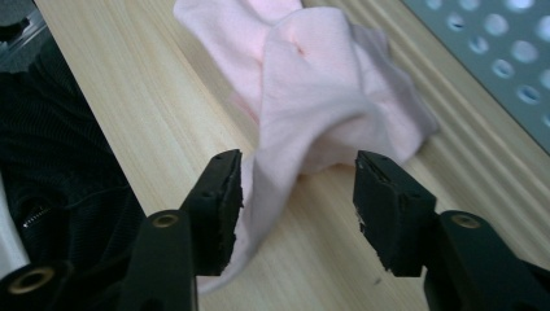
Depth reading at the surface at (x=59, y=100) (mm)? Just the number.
252
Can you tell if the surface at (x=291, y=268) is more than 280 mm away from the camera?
no
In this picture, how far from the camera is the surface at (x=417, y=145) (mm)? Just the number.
147
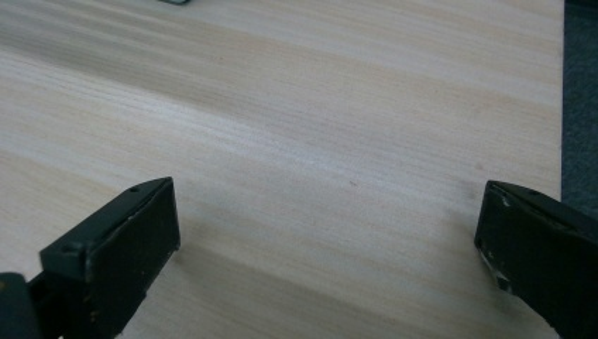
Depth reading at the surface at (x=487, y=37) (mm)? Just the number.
129
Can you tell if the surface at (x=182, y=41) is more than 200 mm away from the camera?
no
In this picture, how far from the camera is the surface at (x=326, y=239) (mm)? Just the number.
99
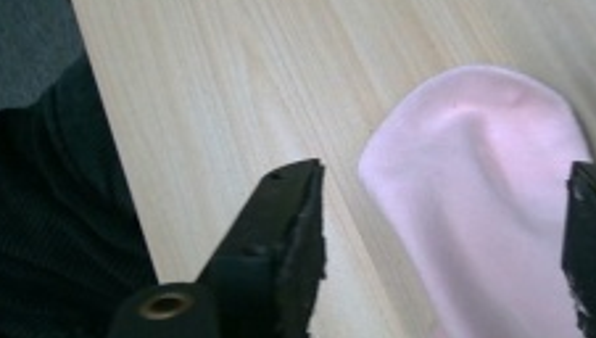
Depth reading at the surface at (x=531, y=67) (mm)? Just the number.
191
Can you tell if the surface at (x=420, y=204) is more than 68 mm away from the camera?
yes
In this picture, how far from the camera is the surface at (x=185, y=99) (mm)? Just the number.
243
